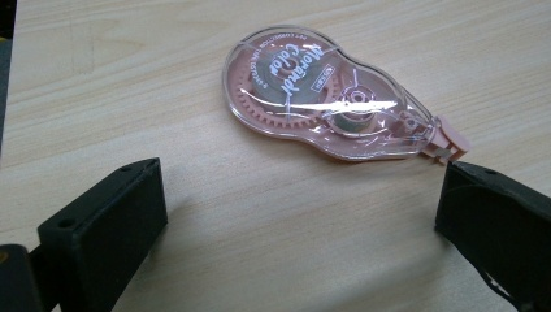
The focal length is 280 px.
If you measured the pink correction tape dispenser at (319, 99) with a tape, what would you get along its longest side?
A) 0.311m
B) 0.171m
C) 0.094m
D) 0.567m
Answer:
C
